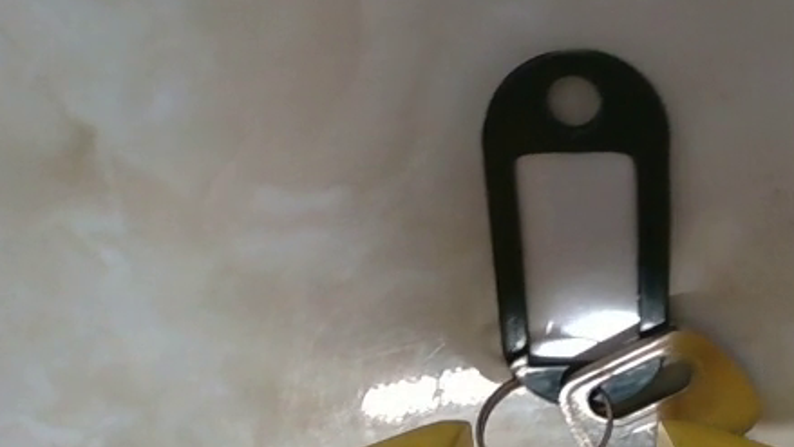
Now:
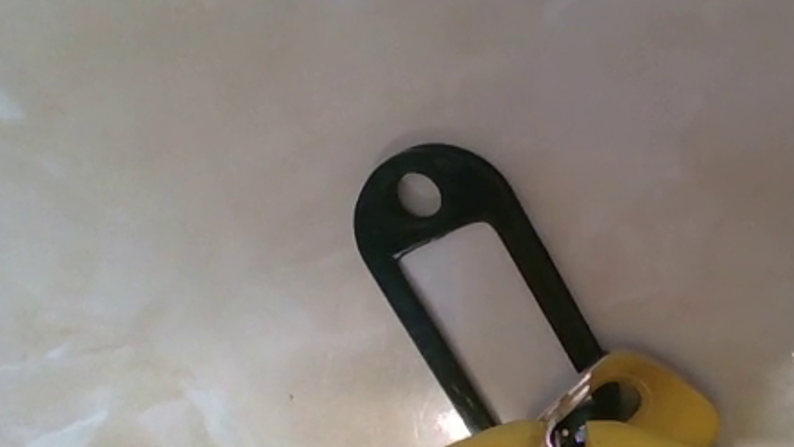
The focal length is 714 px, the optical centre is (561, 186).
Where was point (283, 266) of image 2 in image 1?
out of view
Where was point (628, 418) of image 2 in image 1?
on the gripper
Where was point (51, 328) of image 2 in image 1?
out of view
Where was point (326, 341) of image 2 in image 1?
out of view
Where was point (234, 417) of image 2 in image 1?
out of view
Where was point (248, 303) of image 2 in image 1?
out of view
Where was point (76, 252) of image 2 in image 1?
out of view
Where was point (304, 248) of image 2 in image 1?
out of view
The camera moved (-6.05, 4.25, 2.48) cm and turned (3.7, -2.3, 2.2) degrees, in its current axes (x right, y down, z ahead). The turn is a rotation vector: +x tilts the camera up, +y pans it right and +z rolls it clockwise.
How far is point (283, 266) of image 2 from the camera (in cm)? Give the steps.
Same point in image 1: out of view, so can't triangulate
Depth by eye ≈ 9.9 cm
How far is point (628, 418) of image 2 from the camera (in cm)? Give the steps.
Same point in image 1: it moves with the camera, so can't triangulate
Depth by eye ≈ 9.6 cm
